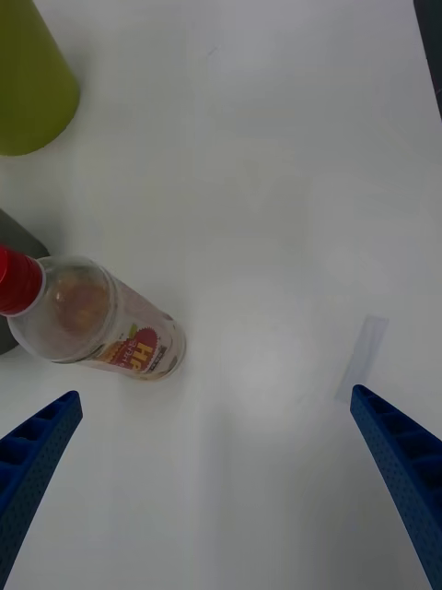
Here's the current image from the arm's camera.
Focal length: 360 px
Operator: The bottle near [92, 323] from the surface at [354, 108], distance? Tell me briefly.
Robot: About 36.1 cm apart.
Operator: What's the camera depth reading for the bottle near [92, 323]? Tell me briefly.
Robot: 20.8 cm.
Operator: Give me the depth of the surface at [296, 500]. Tell me briefly.
Robot: Roughly 29.4 cm.
Operator: Which is the more distant of the surface at [225, 324] and the surface at [312, 100]? Answer in a sentence.
Robot: The surface at [312, 100] is further away.
Operator: How far does the surface at [225, 324] sit from the surface at [331, 294]? Tell me briefly.
Robot: About 10.4 cm, straight-line.
Operator: How far into the scene is the surface at [331, 294], counting from the camera? Answer in a sentence.
Robot: The surface at [331, 294] sits about 33.7 cm away.
Operator: Can you tell how far the surface at [416, 41] is from the camera? Tell me briefly.
Robot: 40.1 cm or so.
Operator: Now find how far the surface at [416, 41] is from the surface at [312, 100]. Answer in a sentence.
Robot: It's about 13.2 cm.
